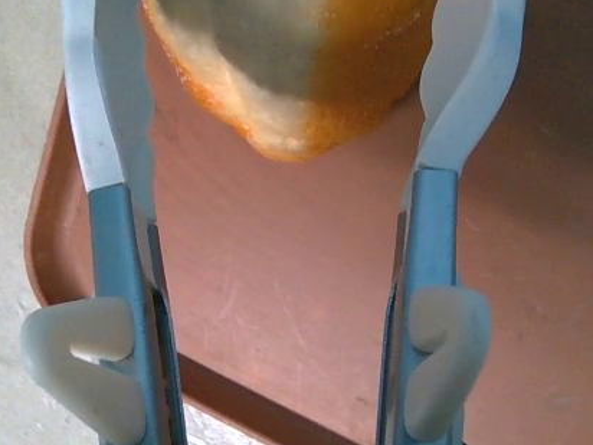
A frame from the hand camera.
Between the loaf located at (x=294, y=65) and point (x=546, y=326), the one closer to the camera is the loaf located at (x=294, y=65).
Checking point (x=110, y=370) against point (x=337, y=300), the one with less depth is point (x=110, y=370).
A string stretched from point (x=137, y=62) to the loaf located at (x=294, y=65) would measure 35 millimeters.
The straight-line distance between point (x=454, y=163) and point (x=337, y=300) is 102 millimeters.
